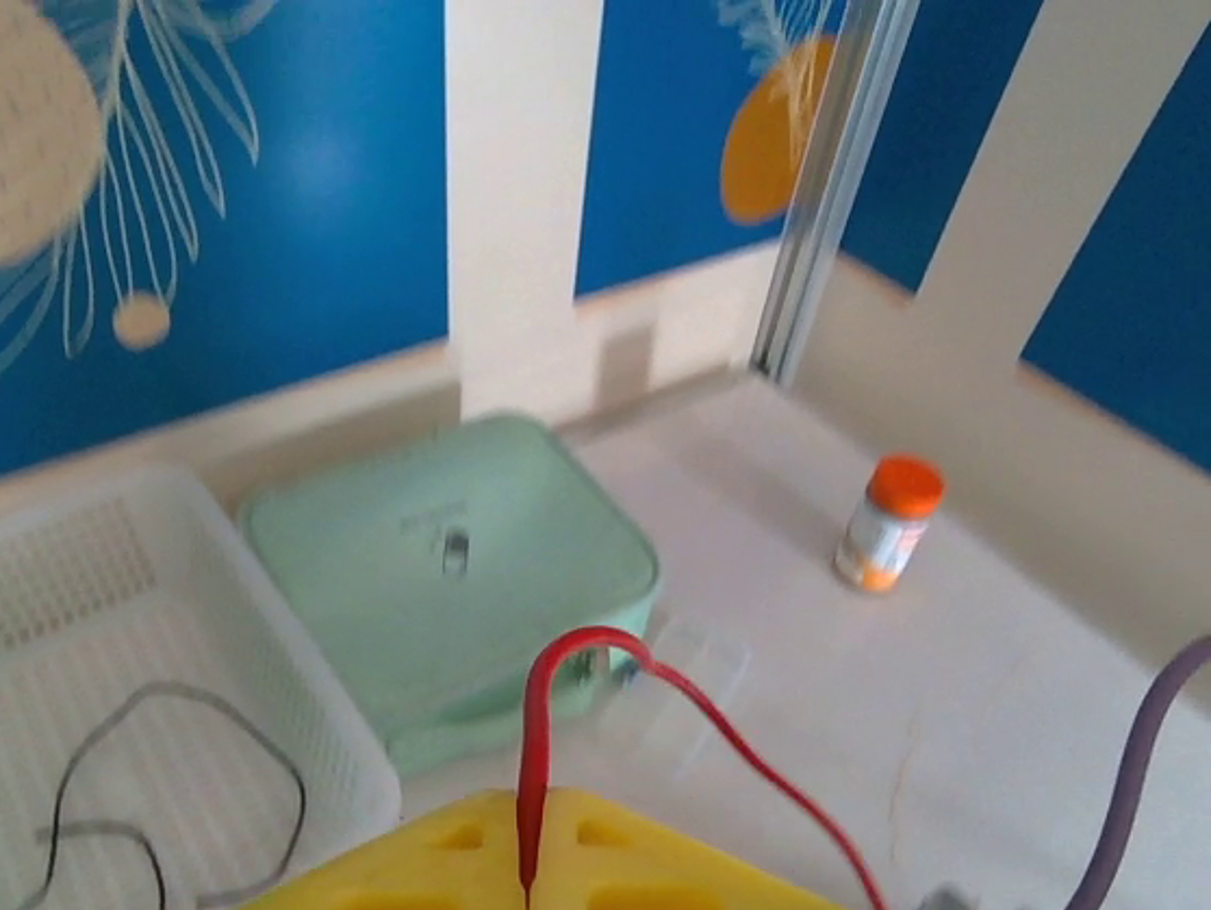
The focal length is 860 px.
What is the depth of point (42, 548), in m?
0.595
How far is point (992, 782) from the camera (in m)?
0.588
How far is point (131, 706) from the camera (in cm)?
59.0
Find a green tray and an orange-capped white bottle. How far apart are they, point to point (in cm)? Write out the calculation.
Green tray: pixel (432, 563), depth ≈ 58.9 cm
Orange-capped white bottle: pixel (903, 489), depth ≈ 63.4 cm
Gap across the image ≈ 35.0 cm
Depth gap = 63.4 - 58.9 = 4.5 cm
Straight-line distance = sqrt(gap across the image^2 + depth gap^2) = sqrt(35.0^2 + 4.5^2) = 35.3 cm
